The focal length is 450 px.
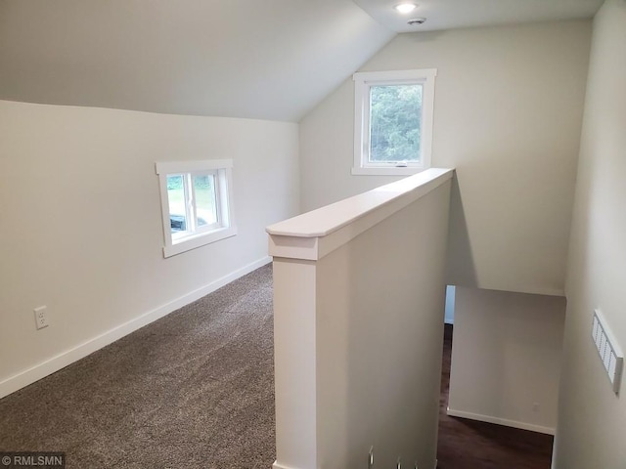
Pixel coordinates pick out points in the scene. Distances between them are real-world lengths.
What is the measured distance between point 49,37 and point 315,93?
2.76 m

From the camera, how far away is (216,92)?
3.28m

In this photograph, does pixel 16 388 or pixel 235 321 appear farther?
pixel 235 321

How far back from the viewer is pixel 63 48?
2088mm

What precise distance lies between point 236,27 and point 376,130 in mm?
2275

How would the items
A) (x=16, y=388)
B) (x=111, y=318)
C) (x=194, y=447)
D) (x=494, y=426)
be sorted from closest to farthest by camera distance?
(x=194, y=447) → (x=16, y=388) → (x=111, y=318) → (x=494, y=426)

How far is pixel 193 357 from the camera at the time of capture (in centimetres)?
264

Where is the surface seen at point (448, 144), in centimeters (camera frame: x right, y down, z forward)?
(127, -85, 419)

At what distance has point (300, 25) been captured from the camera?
10.1 ft

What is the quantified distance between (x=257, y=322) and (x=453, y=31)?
3.10 meters

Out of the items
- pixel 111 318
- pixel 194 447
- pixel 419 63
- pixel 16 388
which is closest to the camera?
pixel 194 447

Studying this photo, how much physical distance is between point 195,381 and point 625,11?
2.95m

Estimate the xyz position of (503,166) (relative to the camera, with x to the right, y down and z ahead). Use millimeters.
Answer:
(1696, -606, 3986)

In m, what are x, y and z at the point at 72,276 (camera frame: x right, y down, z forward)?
(-1.36, 0.23, 2.53)

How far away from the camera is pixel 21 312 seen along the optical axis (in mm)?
2266

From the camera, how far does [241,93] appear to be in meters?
3.53

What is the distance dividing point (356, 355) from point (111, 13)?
1.87m

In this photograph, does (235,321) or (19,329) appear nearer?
(19,329)

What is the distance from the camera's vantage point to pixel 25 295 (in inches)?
90.0

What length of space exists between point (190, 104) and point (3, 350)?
192 centimetres

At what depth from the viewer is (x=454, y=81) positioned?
13.5 feet

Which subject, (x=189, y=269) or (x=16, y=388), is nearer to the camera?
(x=16, y=388)

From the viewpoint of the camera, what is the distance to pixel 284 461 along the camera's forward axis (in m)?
1.33
